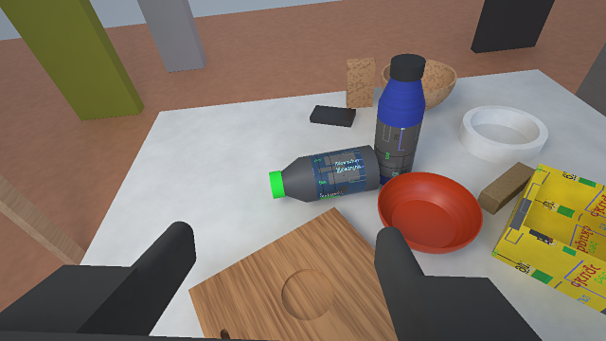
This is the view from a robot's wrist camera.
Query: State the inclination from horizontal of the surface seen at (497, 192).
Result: ~1°
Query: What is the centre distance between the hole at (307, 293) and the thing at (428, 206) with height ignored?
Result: ~0.139m
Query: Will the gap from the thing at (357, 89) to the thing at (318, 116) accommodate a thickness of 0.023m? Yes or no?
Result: No
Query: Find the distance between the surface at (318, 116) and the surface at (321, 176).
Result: ~0.166m
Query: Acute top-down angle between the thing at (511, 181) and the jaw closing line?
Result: ~37°
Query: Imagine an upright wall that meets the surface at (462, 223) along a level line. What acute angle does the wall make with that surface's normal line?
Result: ~46°
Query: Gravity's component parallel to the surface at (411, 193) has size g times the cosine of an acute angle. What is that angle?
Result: ~44°
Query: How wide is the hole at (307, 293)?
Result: ~0.044m
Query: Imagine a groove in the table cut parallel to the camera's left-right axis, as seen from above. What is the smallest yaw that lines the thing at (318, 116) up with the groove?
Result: ~19°
